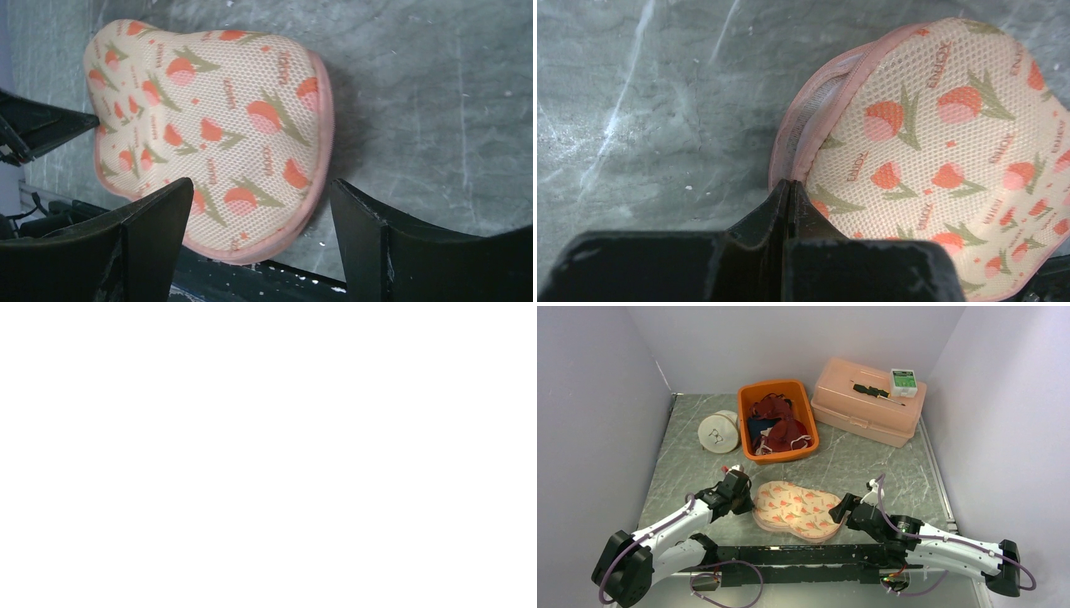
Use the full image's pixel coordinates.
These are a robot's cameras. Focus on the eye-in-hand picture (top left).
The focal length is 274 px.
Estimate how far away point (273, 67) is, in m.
0.166
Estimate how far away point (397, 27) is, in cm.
16.6
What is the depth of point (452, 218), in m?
0.158
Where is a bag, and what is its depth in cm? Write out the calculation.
Location: (207, 113)
Edges: (193, 250), (215, 31)
Size in pixels = sqrt((215 - 193)^2 + (250 - 31)^2) = 220 px
Physical size ≈ 16.6 cm
Depth = focal length * physical size / size in pixels = 274 * 16.6 / 220 = 20.7 cm
